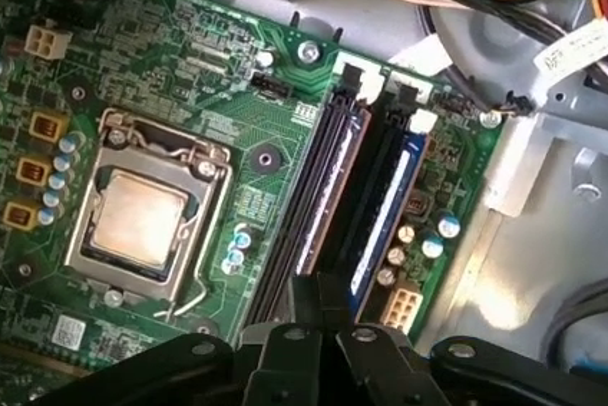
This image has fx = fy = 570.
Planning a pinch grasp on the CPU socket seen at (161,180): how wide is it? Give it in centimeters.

About 5.1 cm, judging by the image.

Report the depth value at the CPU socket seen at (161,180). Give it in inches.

Its depth is about 8.3 in.

